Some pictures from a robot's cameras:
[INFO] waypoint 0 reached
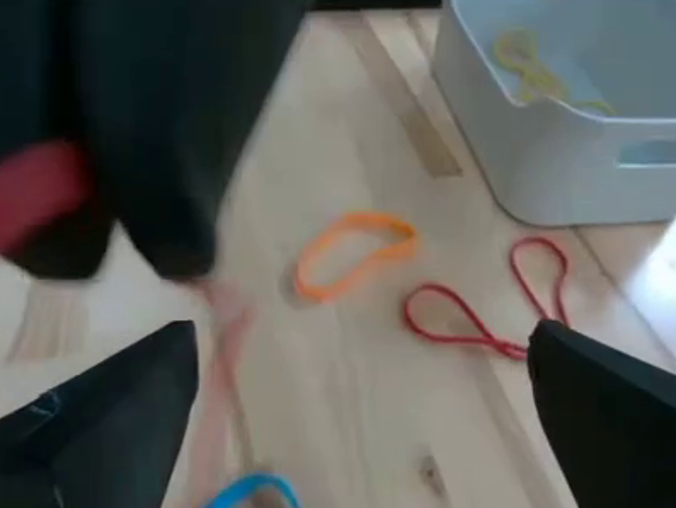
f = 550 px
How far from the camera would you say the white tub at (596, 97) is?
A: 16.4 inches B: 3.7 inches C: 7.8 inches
A: 16.4 inches
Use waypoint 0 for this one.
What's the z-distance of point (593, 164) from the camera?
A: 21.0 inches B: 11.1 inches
B: 11.1 inches
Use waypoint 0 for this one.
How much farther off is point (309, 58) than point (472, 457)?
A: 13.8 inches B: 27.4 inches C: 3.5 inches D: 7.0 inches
D: 7.0 inches
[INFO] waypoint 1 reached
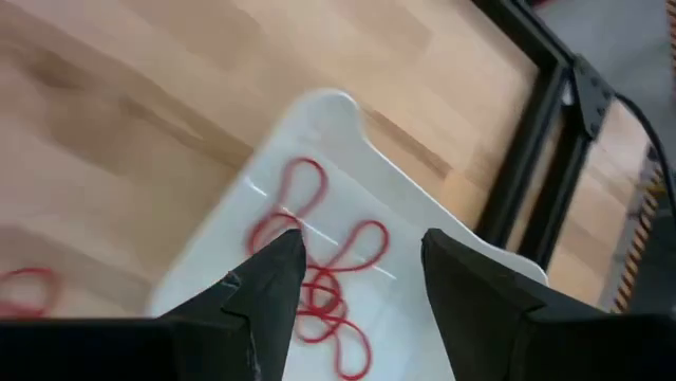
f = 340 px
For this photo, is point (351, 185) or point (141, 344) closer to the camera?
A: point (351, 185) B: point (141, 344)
B: point (141, 344)
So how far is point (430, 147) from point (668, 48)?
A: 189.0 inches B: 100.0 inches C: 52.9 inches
B: 100.0 inches
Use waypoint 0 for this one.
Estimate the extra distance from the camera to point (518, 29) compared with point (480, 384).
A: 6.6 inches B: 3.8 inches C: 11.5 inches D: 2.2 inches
A: 6.6 inches
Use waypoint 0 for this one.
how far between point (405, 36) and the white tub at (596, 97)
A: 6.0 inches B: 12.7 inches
A: 6.0 inches
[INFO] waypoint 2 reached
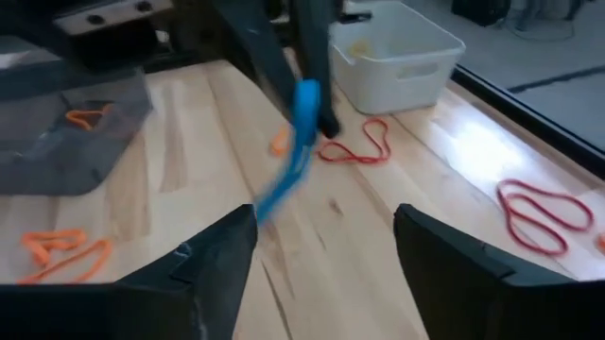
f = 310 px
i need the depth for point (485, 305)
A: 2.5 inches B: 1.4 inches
A: 2.5 inches
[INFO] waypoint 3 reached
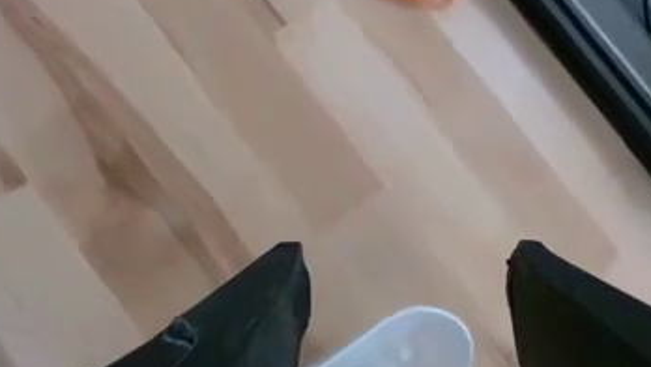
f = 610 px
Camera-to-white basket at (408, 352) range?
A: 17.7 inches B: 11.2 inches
B: 11.2 inches
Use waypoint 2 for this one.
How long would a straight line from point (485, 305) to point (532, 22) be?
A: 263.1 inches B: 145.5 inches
B: 145.5 inches
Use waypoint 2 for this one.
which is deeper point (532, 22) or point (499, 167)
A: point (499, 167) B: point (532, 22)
B: point (532, 22)
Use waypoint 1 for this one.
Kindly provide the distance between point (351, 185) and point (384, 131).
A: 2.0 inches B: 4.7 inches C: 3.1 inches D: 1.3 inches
A: 2.0 inches
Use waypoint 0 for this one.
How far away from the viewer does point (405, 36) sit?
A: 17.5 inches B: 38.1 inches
A: 17.5 inches
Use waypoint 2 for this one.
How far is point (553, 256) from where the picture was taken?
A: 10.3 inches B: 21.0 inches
A: 10.3 inches
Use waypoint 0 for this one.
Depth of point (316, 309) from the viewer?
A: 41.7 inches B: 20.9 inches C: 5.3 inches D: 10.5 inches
D: 10.5 inches
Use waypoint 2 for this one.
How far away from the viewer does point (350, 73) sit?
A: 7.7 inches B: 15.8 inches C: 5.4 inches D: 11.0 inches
B: 15.8 inches
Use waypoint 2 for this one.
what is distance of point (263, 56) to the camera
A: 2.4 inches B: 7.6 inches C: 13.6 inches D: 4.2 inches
D: 4.2 inches
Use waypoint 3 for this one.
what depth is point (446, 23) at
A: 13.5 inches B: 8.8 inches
A: 13.5 inches
